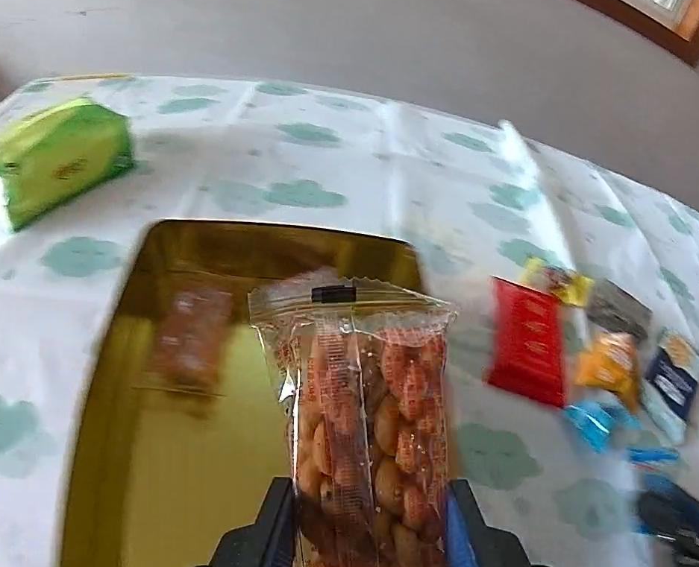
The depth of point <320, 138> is 48.1 cm.
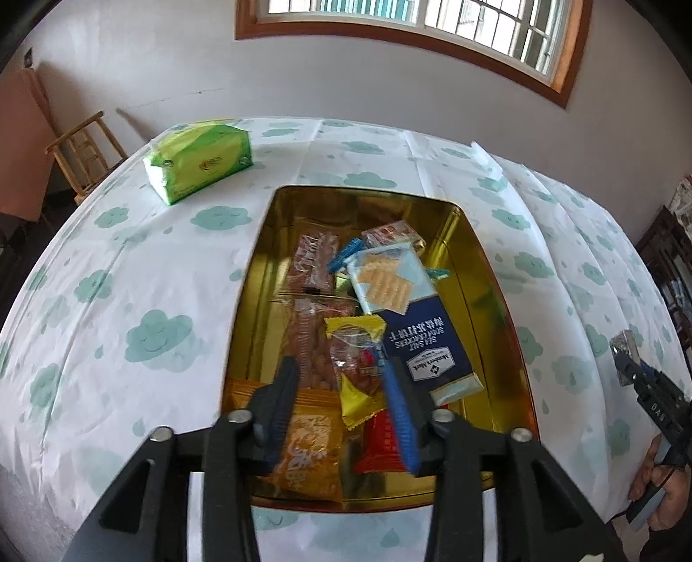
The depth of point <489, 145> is 106.9 cm.
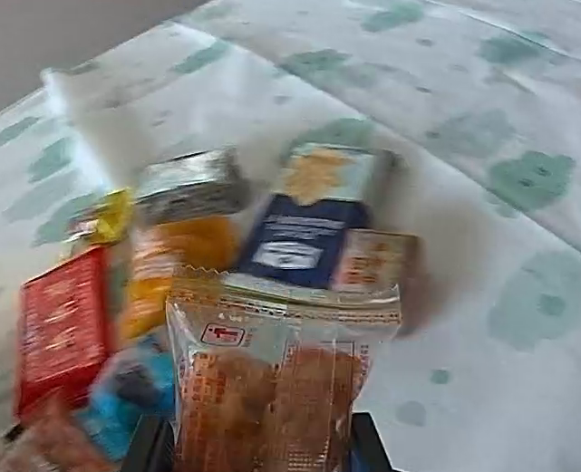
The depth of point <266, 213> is 30.1 cm.
